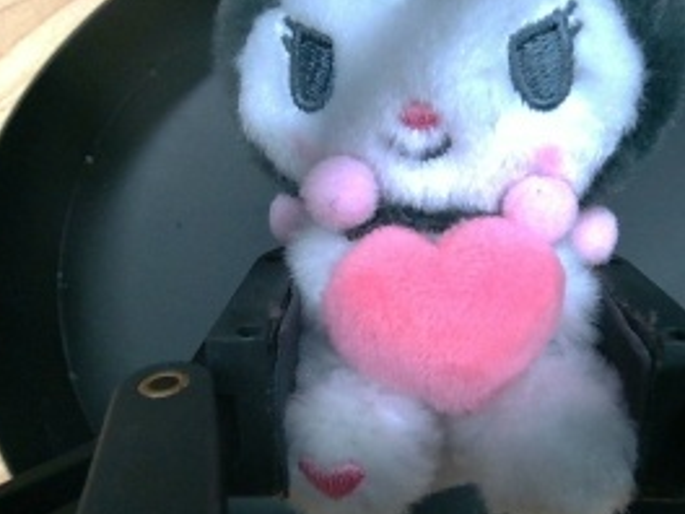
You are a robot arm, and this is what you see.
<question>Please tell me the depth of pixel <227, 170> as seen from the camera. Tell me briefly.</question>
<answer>Along the camera's viewing axis, pixel <227, 170> is 14.5 cm out.</answer>
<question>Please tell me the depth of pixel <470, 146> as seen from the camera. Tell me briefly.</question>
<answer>Along the camera's viewing axis, pixel <470, 146> is 6.4 cm out.</answer>
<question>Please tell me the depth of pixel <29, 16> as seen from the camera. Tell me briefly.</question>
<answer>Along the camera's viewing axis, pixel <29, 16> is 15.4 cm out.</answer>
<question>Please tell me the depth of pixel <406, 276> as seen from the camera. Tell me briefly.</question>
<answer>Along the camera's viewing axis, pixel <406, 276> is 6.4 cm out.</answer>
